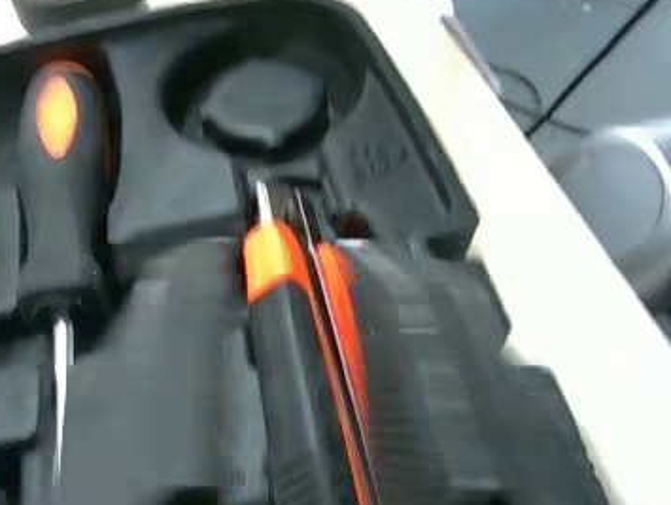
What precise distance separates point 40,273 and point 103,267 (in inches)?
0.57

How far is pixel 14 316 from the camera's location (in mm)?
169

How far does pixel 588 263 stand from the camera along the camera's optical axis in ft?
0.782

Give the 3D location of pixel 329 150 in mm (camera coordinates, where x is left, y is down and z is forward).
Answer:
(2, -27, 204)

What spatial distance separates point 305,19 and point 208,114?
0.041 metres

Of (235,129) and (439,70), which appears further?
(439,70)

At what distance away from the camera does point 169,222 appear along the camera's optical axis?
0.179 meters

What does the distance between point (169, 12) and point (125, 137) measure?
43 mm

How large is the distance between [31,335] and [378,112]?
105 mm

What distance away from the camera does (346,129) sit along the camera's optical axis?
205 millimetres

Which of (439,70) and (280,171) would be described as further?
(439,70)

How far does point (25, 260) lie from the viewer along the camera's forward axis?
175 mm

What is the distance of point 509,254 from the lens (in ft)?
0.796

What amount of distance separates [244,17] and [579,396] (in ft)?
0.470

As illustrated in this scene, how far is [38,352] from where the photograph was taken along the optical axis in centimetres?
16.5

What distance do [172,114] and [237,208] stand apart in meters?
0.048

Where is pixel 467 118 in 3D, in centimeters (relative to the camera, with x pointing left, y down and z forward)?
(-4.8, -4.9, 28.8)

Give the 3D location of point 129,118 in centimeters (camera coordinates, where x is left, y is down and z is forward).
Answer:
(5.7, -3.7, 20.3)

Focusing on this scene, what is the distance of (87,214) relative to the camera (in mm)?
179

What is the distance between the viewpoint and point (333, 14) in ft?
0.720

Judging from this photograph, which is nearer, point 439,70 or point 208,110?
point 208,110
